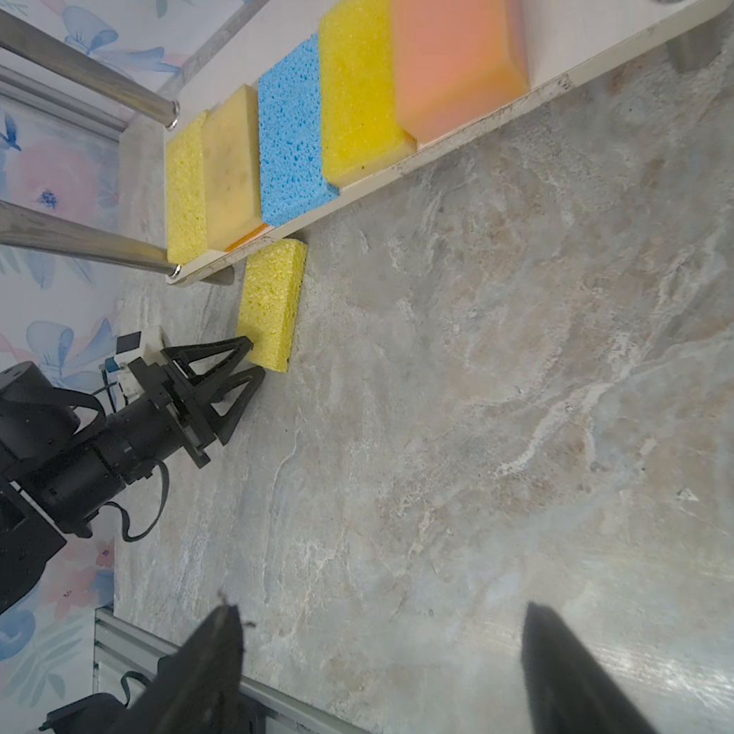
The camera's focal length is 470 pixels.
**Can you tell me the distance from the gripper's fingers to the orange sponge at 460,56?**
260 millimetres.

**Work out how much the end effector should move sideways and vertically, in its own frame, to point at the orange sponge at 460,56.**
Right by 46 millimetres, up by 112 millimetres.

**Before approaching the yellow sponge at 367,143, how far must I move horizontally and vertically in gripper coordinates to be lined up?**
Left by 5 millimetres, up by 70 millimetres.

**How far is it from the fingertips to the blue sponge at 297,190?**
320 millimetres.

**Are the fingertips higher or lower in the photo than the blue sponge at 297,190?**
Lower.

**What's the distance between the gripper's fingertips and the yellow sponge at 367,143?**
281 millimetres.

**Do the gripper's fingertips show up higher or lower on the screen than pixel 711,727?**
Higher.

